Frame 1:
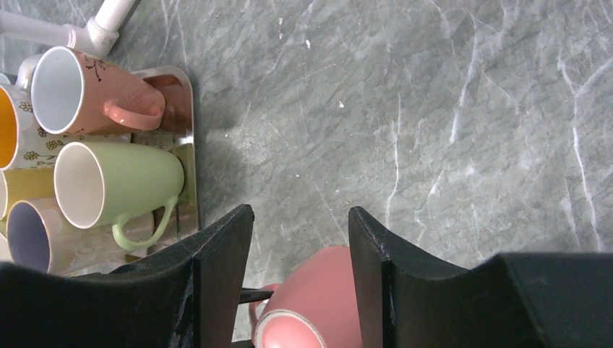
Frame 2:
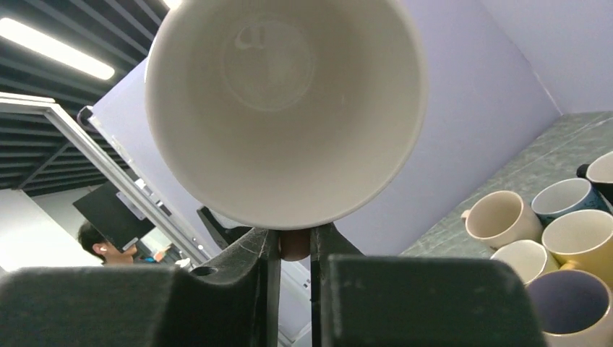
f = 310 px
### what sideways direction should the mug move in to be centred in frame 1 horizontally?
Right

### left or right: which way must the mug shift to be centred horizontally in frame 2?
Left

